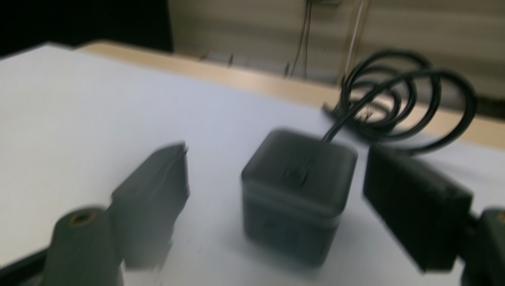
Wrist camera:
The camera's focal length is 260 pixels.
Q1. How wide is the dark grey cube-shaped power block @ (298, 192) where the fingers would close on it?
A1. 5.8 centimetres.

